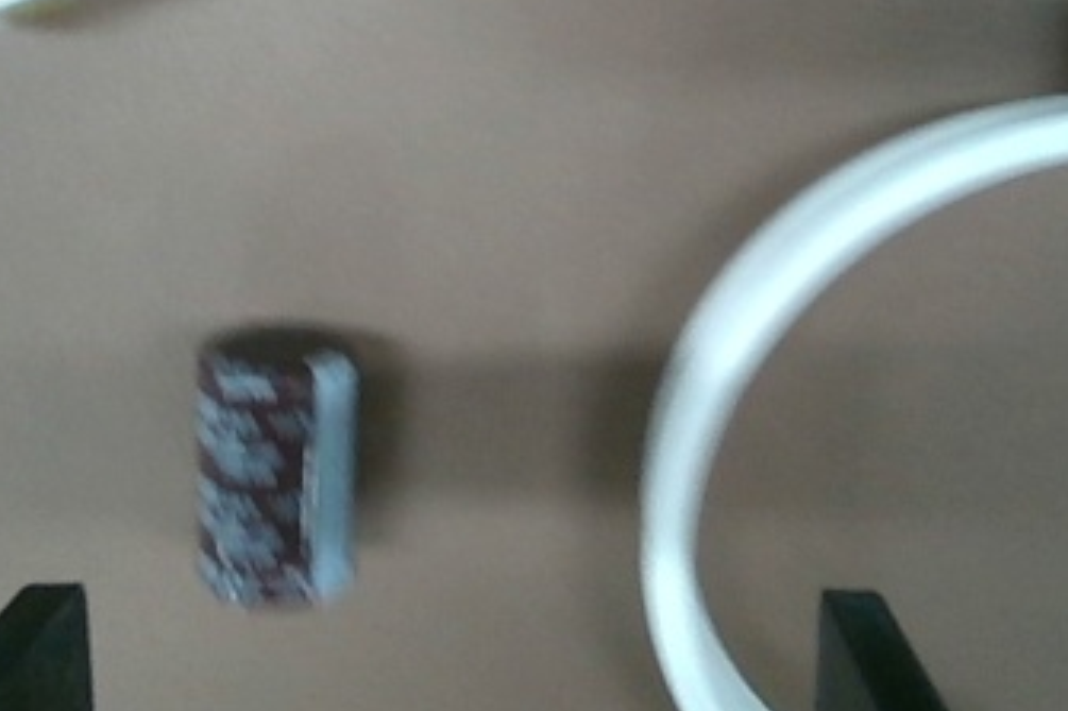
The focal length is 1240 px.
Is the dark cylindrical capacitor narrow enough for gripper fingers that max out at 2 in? Yes.
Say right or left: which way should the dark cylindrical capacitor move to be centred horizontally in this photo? right
